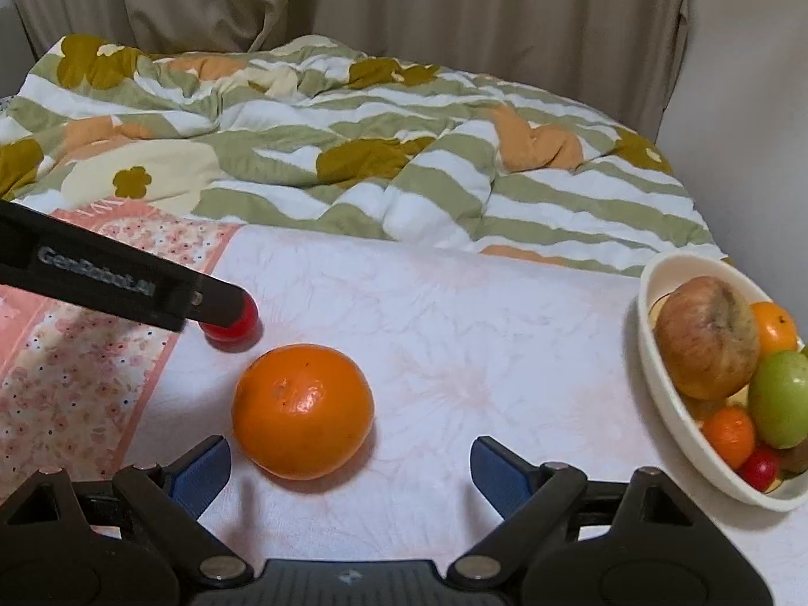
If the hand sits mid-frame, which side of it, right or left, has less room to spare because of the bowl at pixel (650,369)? right
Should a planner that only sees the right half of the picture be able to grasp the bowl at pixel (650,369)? yes
